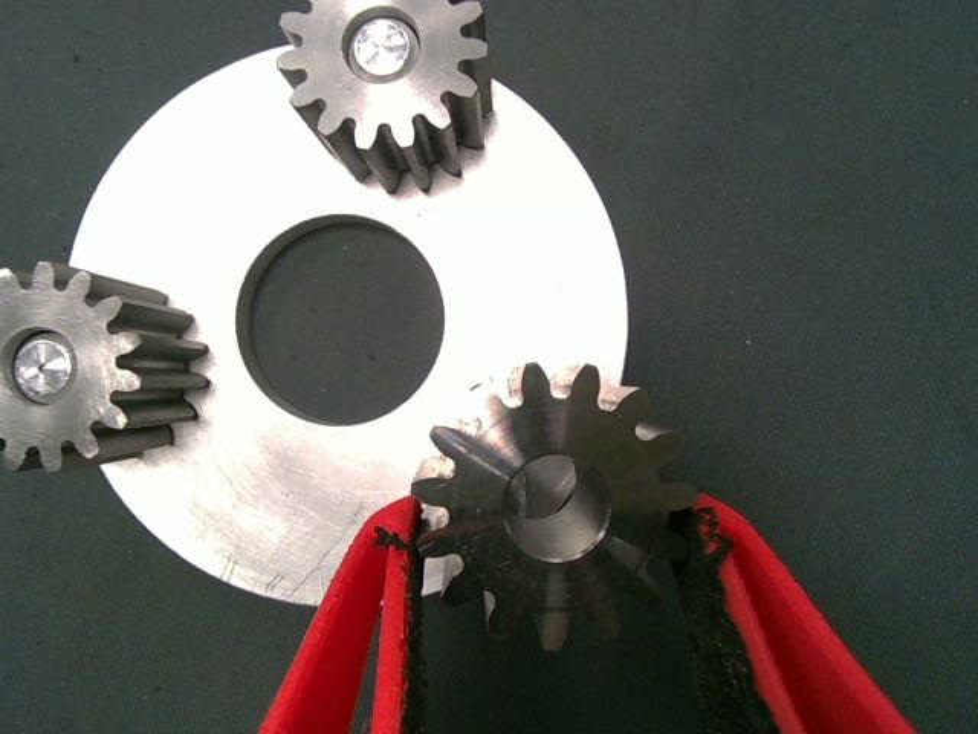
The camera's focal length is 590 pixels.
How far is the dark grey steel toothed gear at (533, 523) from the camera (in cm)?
8.6
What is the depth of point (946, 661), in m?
0.146
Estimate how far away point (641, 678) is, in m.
0.148
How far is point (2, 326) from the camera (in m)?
0.119
